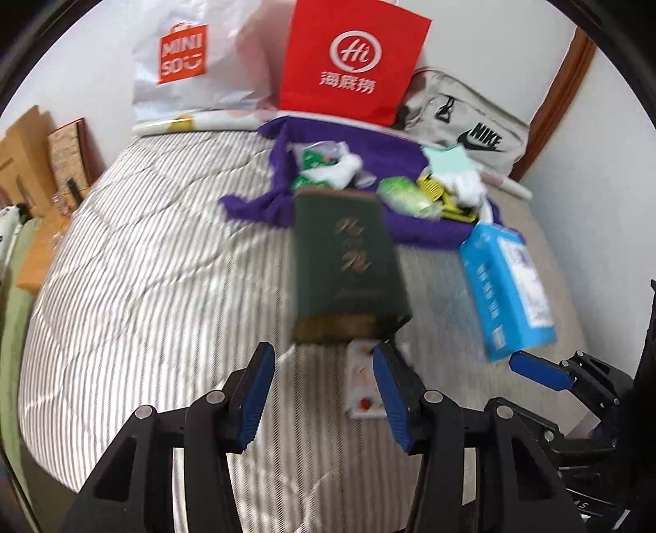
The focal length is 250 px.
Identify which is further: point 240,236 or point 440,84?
point 440,84

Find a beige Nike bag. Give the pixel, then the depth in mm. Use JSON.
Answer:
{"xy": [471, 127], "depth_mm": 376}

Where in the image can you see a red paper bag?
[352,61]

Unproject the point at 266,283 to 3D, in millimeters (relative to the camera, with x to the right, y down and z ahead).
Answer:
(-52, -2, 222)

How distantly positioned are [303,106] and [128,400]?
503mm

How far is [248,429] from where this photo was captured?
0.073 meters

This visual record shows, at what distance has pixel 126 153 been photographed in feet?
0.911

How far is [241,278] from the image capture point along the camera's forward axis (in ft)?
0.720

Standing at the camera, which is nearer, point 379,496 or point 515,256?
point 379,496

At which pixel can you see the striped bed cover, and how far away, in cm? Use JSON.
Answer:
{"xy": [143, 267], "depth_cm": 20.2}

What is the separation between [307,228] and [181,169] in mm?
236

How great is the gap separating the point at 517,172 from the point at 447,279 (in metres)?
0.680

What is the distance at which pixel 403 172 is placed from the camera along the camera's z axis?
0.361 m

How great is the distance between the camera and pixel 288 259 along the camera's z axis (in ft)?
0.789

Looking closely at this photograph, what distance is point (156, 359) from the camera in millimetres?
166

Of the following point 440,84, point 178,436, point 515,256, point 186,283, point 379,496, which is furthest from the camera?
point 440,84

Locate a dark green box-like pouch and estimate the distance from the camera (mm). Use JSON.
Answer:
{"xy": [349, 262], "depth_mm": 171}

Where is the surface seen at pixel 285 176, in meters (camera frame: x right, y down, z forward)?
(-0.041, -0.114, 0.244)

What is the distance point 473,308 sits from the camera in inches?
10.26

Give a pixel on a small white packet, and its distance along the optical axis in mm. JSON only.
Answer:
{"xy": [363, 386], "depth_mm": 191}

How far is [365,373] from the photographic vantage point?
19.5 cm

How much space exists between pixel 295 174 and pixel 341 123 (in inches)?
6.15

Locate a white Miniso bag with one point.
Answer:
(184, 61)
